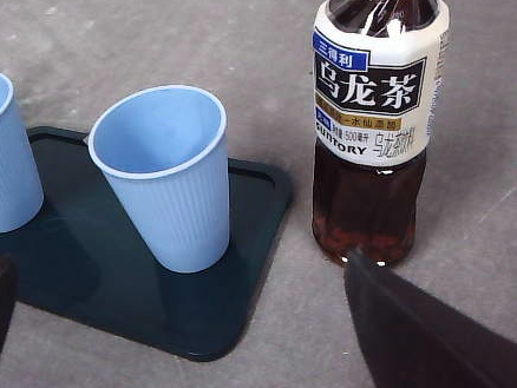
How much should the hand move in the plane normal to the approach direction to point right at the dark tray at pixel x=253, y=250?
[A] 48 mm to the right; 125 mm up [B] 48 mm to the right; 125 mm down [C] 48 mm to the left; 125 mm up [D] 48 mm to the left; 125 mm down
B
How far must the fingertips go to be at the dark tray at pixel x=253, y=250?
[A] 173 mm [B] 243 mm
B
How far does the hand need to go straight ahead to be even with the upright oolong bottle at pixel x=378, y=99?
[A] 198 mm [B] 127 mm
B
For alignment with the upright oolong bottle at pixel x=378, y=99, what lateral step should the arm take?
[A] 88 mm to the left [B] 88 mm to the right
B
